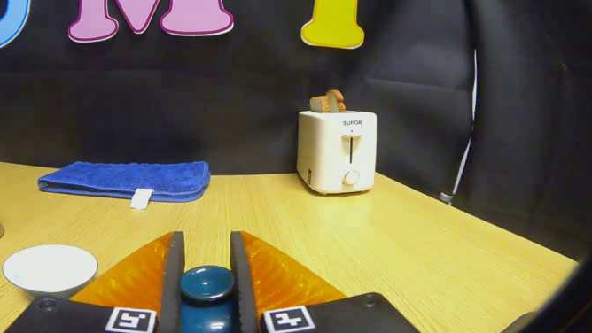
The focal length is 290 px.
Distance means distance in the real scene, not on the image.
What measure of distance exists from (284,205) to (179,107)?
0.331 metres

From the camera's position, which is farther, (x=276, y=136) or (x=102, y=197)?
(x=276, y=136)

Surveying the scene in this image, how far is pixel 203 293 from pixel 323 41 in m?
0.608

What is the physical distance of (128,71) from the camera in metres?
0.495

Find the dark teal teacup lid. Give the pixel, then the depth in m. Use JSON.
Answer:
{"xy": [208, 318], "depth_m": 0.087}

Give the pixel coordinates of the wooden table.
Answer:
(434, 266)

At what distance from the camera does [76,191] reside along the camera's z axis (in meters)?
0.428

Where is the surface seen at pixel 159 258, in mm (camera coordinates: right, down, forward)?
(-56, 50, 111)

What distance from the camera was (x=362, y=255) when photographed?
321mm

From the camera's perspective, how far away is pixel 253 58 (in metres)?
0.558

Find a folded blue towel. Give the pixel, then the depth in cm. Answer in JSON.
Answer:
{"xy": [125, 179], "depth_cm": 50.3}

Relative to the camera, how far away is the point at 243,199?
51.4 centimetres

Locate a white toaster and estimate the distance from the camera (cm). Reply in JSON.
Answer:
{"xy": [336, 151], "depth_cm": 49.1}

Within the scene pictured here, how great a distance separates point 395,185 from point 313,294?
0.529 m

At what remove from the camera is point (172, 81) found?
53.6 cm

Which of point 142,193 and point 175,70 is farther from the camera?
point 175,70

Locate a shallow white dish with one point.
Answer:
(50,269)

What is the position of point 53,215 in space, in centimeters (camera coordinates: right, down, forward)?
(-36.4, 11.3, 32.2)

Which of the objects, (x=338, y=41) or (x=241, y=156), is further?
(x=241, y=156)

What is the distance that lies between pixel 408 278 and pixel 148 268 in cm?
26.1

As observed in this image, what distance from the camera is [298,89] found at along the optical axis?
0.621 metres

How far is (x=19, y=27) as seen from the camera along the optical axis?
330 mm
